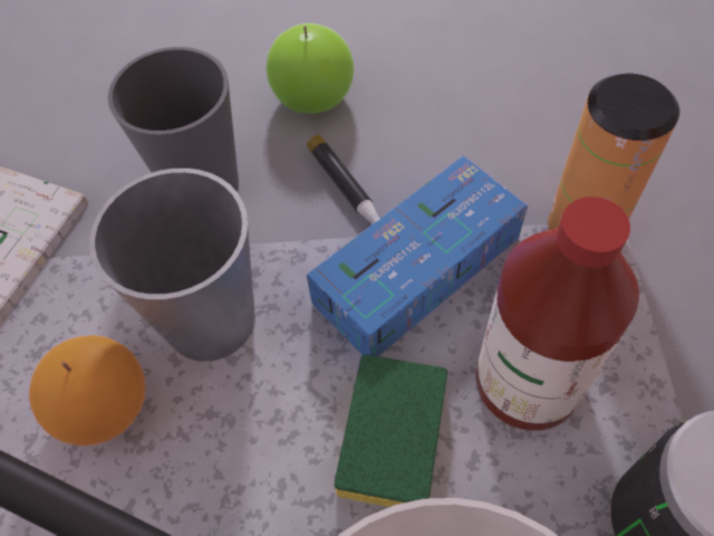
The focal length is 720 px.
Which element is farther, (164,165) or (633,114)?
(164,165)

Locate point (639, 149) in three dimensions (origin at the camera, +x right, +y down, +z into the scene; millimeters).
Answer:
(164, -69, 417)

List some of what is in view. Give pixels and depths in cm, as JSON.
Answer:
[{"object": "marker", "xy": [343, 178], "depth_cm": 55.0}, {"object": "can", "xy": [617, 142], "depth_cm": 41.6}, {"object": "bottle", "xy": [557, 316], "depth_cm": 34.5}, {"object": "sponge", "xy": [391, 432], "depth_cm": 43.4}]

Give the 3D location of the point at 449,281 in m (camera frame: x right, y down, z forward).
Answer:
(0.063, 0.009, 0.487)

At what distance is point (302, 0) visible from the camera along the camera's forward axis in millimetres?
683

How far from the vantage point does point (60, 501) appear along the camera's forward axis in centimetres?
33.0

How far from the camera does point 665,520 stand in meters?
0.350

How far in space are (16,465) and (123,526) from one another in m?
0.060

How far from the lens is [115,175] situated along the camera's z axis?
0.580m

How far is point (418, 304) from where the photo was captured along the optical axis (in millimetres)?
475

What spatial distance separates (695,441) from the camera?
35.0 centimetres

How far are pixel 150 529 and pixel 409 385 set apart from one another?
0.180 meters

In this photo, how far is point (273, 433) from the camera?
46.3 centimetres

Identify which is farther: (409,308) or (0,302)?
(0,302)

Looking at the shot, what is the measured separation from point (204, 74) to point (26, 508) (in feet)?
1.014

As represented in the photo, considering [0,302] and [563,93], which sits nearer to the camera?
[0,302]

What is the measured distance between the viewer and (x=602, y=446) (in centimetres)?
45.0

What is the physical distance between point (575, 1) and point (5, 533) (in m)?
0.628
